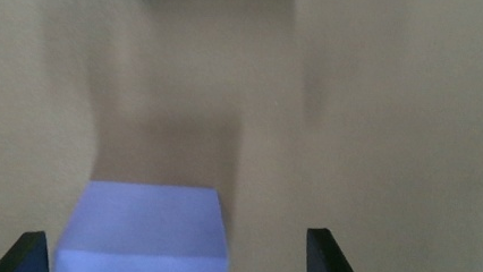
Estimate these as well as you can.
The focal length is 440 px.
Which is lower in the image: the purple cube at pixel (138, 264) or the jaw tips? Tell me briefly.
The purple cube at pixel (138, 264) is lower in the image.
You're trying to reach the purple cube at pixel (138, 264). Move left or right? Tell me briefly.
Should be left.
